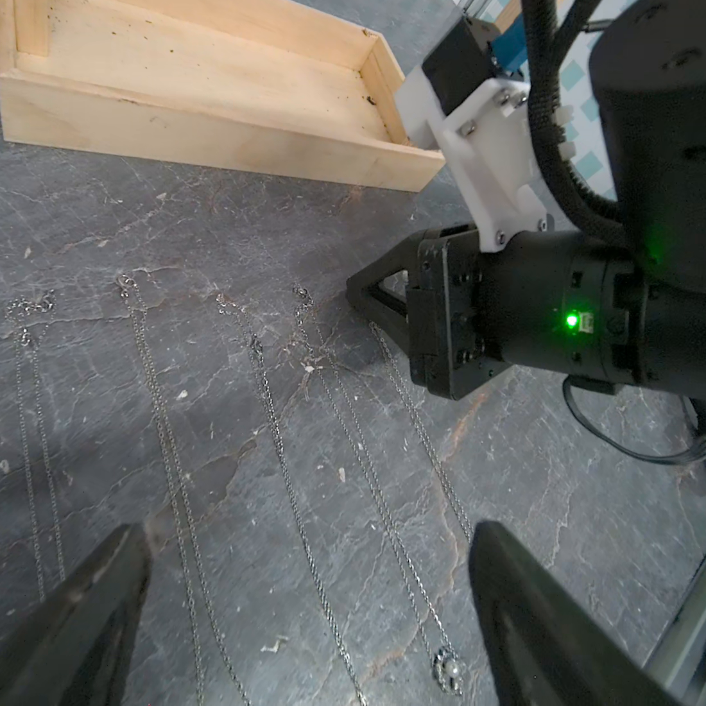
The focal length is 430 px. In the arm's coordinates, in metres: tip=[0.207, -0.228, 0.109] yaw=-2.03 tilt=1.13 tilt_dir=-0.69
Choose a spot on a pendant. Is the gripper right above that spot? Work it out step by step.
Pendant: at (446, 664)
Spot straight below the gripper: (191, 586)
Gap right in the picture ≈ 0.122 m
Gap up in the picture ≈ -0.026 m
Picture right, in the arm's axes = (cos(yaw), sin(yaw)) = (cos(-2.03), sin(-2.03)) = (-0.443, -0.896)
Picture up, in the arm's axes = (-sin(yaw), cos(yaw)) = (0.896, -0.443)
Move = gap right * picture right + gap up * picture up = 0.122 * (-0.443, -0.896) + (-0.026) * (0.896, -0.443) = (-0.077, -0.098) m
Goal = tip + move = (0.207, -0.228) + (-0.077, -0.098) = (0.130, -0.326) m
Distance to move = sqrt((-0.077)^2 + (-0.098)^2) = 0.125 m
Lined up (within 0.02 m)? 0.125 >= 0.02, so no
